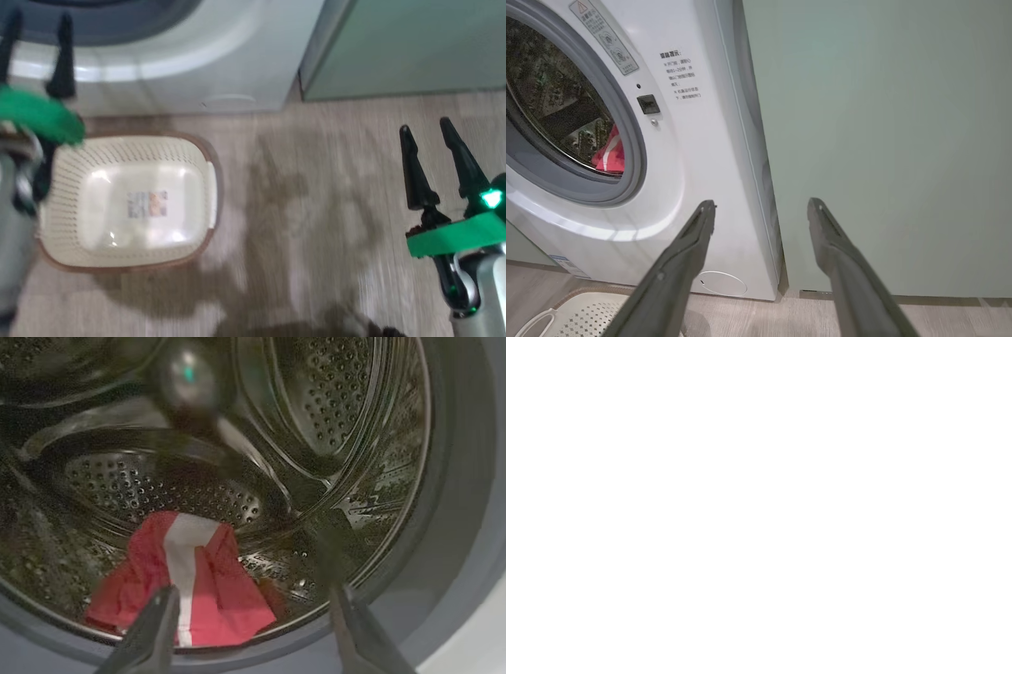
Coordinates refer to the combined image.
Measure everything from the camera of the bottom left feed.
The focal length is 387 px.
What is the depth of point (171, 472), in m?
0.534
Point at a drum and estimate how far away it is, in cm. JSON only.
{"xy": [313, 396], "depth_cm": 50.4}
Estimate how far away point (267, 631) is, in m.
0.325
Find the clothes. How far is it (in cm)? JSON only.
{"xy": [220, 591], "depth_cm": 32.5}
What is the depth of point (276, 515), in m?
0.601
